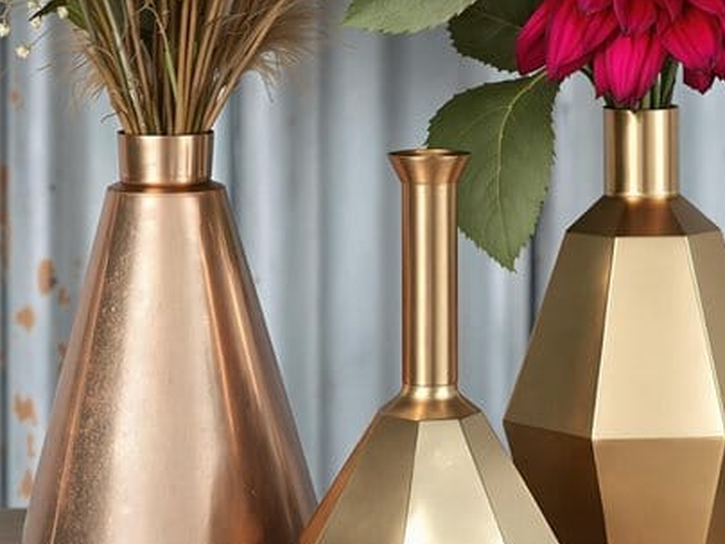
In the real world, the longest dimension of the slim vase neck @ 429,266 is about 9.1 cm.
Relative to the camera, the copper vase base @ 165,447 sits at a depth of 110.3 cm.
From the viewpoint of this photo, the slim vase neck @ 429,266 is 107.1 cm away.
